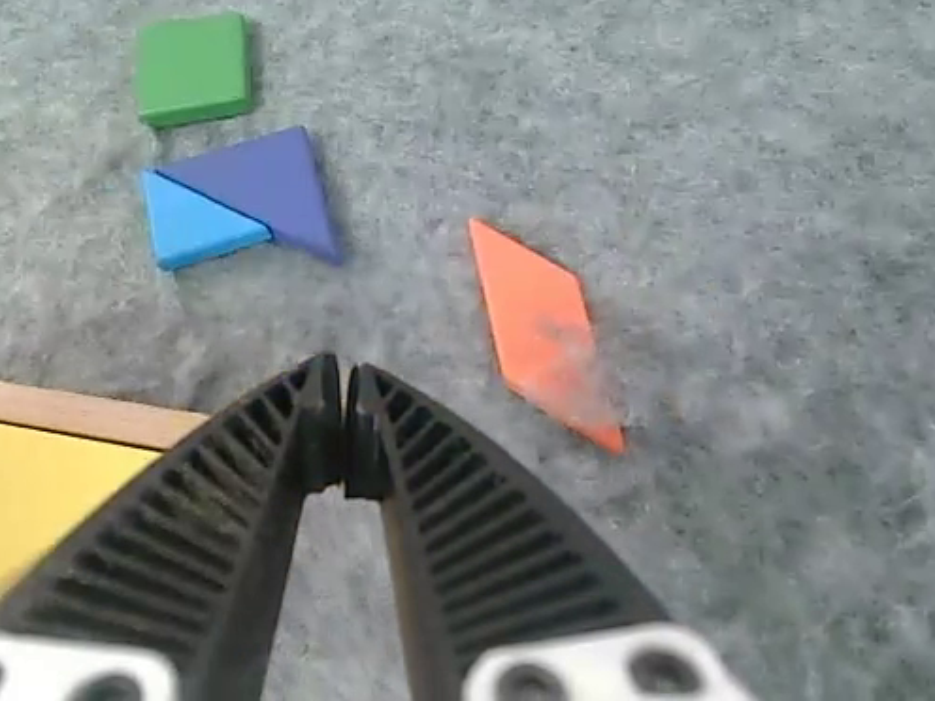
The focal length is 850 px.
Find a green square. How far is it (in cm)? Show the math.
Pixel: (191, 68)
Edge pixels: (133, 77), (253, 64)
Span in pixels = sqrt((253 - 133)^2 + (77 - 64)^2) = 121 px
Actual span ≈ 4.0 cm
Depth = focal length * actual span / span in pixels = 850 * 4.0 / 121 = 28.1 cm
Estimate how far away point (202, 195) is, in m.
0.256
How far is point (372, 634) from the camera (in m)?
0.208
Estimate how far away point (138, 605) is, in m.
0.081
